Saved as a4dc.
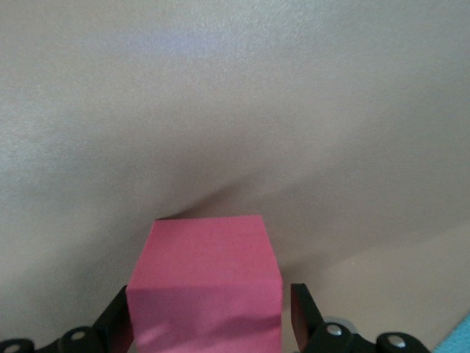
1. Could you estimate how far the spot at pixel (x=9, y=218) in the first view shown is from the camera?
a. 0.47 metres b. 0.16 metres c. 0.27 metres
b
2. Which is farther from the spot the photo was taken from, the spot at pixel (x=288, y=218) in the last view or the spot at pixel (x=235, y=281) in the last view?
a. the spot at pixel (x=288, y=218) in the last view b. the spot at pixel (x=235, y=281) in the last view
a
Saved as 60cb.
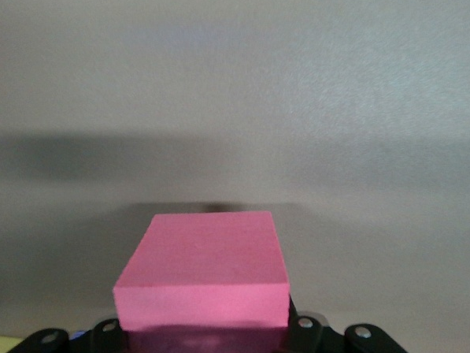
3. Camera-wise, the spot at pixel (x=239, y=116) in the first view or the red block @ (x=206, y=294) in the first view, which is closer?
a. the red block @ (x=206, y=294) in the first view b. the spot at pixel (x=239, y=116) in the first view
a
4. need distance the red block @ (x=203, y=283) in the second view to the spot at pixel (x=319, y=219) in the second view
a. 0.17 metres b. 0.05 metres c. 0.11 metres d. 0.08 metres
c
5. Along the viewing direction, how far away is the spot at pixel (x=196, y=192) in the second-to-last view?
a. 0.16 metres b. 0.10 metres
a
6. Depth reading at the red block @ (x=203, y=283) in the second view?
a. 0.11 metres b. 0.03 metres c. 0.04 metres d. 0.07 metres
a
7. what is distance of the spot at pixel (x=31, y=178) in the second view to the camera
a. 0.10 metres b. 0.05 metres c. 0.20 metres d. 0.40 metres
c
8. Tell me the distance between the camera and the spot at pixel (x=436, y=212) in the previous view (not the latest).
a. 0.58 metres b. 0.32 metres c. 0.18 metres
c
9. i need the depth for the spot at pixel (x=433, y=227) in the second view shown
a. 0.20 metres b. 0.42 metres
a
